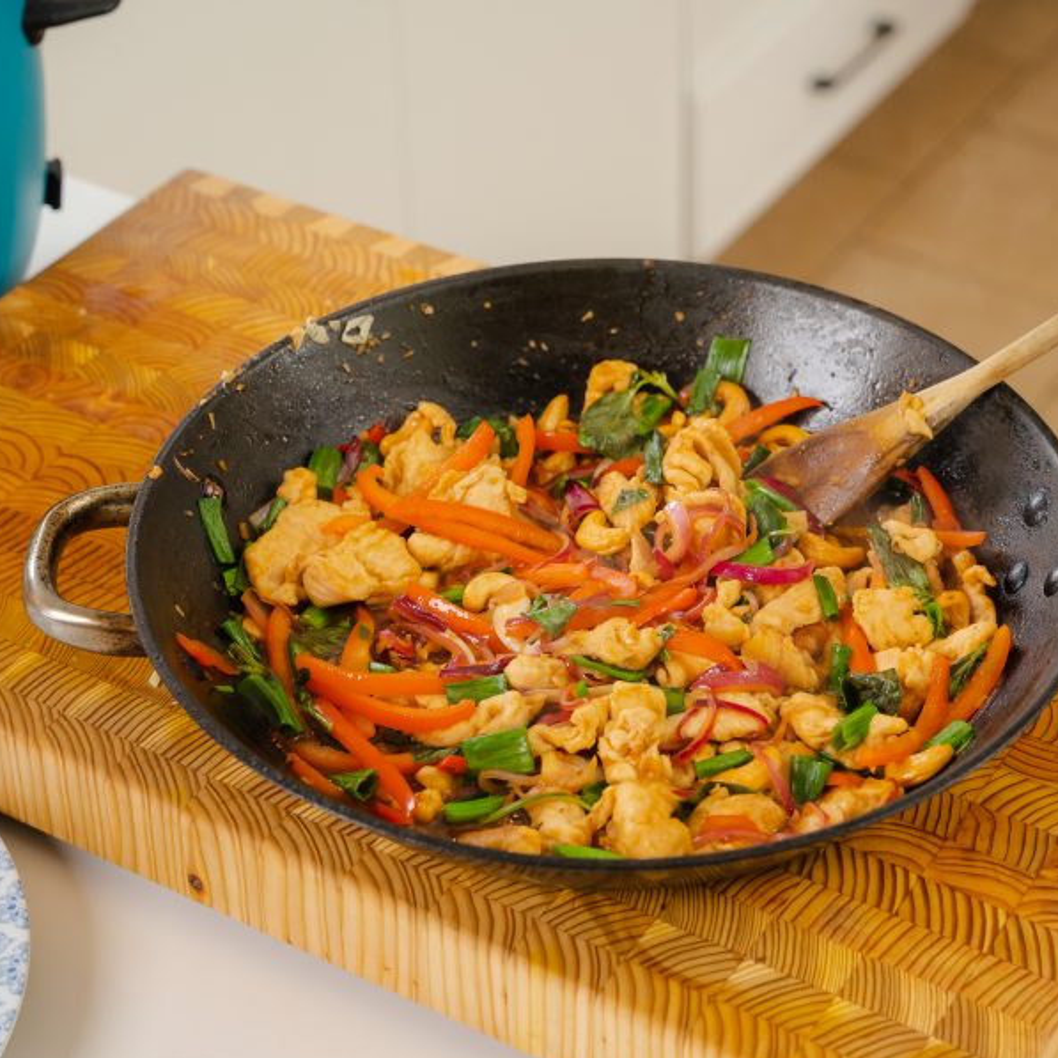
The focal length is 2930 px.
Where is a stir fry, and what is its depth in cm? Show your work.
Location: (599, 628)
Opposite edges: (185, 635), (1005, 651)
Size in the image = √((1005 − 185)² + (651 − 635)²) = 820 px
Real size ≈ 26.2 cm
Distance from the camera = focal length × real size ÷ size in the image = 2930 × 26.2 ÷ 820 = 93.6 cm
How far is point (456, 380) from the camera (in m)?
1.01
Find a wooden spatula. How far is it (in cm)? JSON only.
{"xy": [934, 406], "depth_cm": 93.9}
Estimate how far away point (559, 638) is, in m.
0.93
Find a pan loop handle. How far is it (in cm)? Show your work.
Location: (46, 564)
Opposite edges: (77, 647), (84, 488)
Size in the image = √((84 − 77)² + (647 − 488)²) = 159 px
Real size ≈ 4.8 cm
Distance from the camera = focal length × real size ÷ size in the image = 2930 × 4.8 ÷ 159 = 88.5 cm
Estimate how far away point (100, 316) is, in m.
1.11
